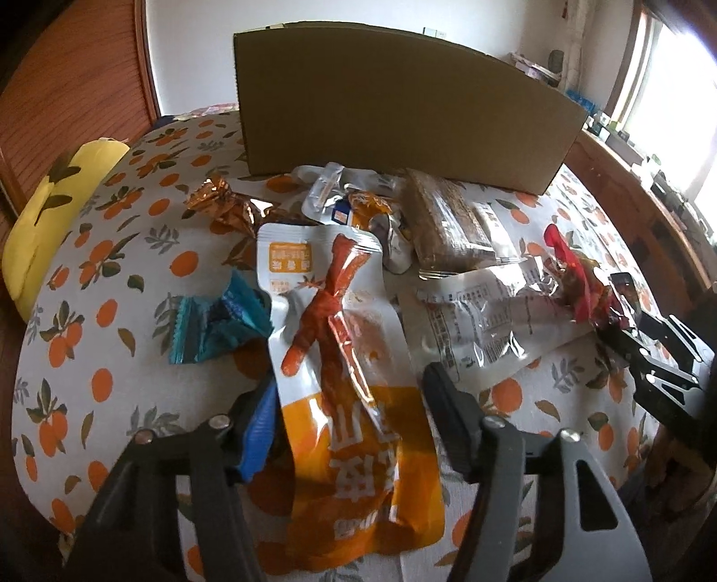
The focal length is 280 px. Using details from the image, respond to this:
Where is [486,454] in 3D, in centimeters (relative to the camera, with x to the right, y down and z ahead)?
(3.7, 4.5, 6.3)

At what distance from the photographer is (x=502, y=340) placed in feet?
0.424

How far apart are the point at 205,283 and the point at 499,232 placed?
196 mm

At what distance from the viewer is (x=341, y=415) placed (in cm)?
10.2

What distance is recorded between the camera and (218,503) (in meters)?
0.044

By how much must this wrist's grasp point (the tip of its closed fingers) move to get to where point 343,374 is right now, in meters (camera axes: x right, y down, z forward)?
(-0.005, -0.003, -0.023)

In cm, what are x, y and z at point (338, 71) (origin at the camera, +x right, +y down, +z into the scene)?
(-1.1, -14.4, 13.1)

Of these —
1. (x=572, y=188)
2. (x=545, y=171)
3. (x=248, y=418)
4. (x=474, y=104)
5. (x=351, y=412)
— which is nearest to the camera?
(x=248, y=418)

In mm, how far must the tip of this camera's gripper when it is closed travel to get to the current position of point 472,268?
90

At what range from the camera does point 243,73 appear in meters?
0.121

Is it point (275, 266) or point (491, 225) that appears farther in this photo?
point (491, 225)

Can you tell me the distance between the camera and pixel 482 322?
131 mm

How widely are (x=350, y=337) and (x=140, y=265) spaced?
0.150 m

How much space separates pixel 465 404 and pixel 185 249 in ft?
0.585

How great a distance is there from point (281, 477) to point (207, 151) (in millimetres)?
283

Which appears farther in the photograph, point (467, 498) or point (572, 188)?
point (572, 188)

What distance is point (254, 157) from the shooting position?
18.3 cm

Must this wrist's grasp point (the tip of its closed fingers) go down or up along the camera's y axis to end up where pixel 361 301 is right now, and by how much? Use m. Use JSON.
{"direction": "up", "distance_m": 0.033}

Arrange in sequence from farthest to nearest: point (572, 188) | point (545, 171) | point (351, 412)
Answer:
point (572, 188)
point (545, 171)
point (351, 412)

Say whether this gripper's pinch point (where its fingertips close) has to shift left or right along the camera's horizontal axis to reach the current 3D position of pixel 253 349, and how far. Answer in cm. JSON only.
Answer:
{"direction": "left", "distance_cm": 5.0}

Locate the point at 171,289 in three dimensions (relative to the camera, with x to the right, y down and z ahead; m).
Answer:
(-0.109, -0.004, 0.137)

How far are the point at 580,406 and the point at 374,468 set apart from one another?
14.2 centimetres

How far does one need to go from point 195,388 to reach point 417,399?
0.337 ft

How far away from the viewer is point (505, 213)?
0.695ft

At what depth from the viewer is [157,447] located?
59 millimetres

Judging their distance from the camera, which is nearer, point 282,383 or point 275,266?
point 282,383

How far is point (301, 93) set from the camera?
0.468 ft
